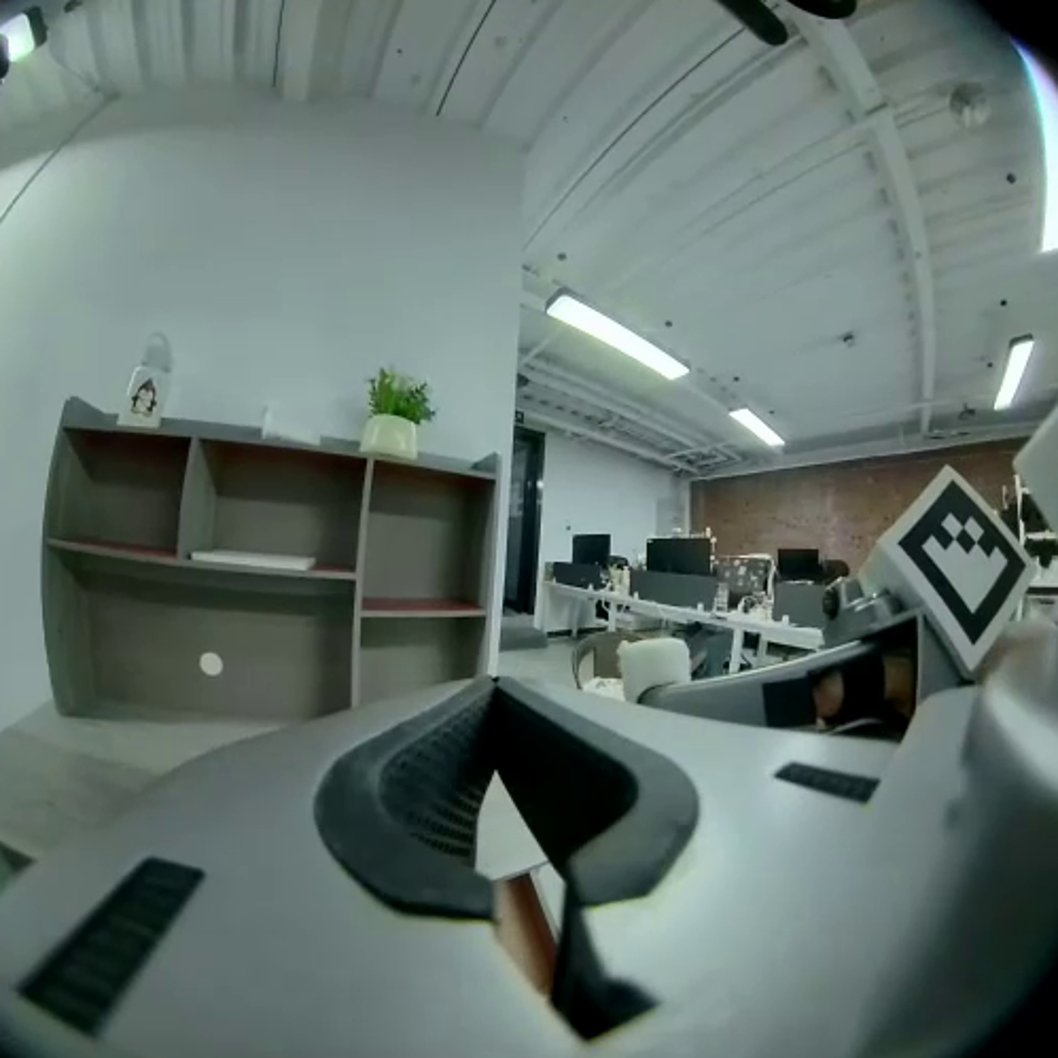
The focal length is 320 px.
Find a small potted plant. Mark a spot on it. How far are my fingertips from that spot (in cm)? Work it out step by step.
Where the fingertips would meet: at (508, 672), depth ≈ 11.0 cm
Small potted plant: at (397, 401), depth ≈ 54.3 cm
Ahead = object depth - fingertip depth = 54.3 - 11.0 = 43.3 cm
Right of the fingertips ≈ -16.8 cm
Down from the fingertips ≈ -27.6 cm
Total distance = √(ahead² + right² + down²) = √(43.3² + (-16.8)² + (-27.6)²) = 54.0 cm
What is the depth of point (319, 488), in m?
0.59
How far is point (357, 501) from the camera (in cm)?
61.8
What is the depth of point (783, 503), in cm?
329.1
